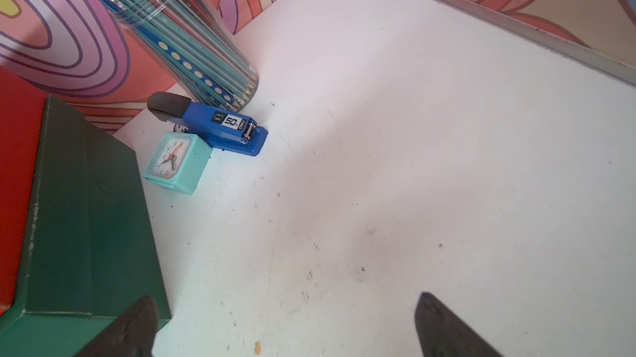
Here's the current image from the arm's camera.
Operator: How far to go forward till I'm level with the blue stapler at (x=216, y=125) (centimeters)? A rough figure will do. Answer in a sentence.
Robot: Ignoring sideways offset, the blue stapler at (x=216, y=125) is ahead of the fingertips along the approach axis by 20 centimeters.
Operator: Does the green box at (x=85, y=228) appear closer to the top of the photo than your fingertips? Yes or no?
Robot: Yes.
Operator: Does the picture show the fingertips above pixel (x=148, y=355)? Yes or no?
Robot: Yes.
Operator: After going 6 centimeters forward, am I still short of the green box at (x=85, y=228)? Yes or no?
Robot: Yes.
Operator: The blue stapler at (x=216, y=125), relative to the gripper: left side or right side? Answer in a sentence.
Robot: In the photo, the blue stapler at (x=216, y=125) is found to the left of the gripper.
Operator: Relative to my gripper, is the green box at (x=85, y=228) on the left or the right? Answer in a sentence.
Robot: To line up with the green box at (x=85, y=228), the gripper must shift left.
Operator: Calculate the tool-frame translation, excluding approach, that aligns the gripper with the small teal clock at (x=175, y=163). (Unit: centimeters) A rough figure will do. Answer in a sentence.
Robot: In the tool frame, pointing the fingers straight at the small teal clock at (x=175, y=163) calls for a shift of 13 centimeters to the left and 5 centimeters down.
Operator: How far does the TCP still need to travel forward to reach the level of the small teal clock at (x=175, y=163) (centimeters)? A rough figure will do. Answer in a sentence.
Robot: Only counting the approach direction, the small teal clock at (x=175, y=163) is forward of the fingertip plane by 20 centimeters.
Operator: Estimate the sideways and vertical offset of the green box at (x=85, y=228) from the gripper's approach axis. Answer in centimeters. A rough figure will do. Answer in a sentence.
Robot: To line the gripper up with the green box at (x=85, y=228) in its own frame, it should move 17 centimeters to the left and 6 centimeters down.
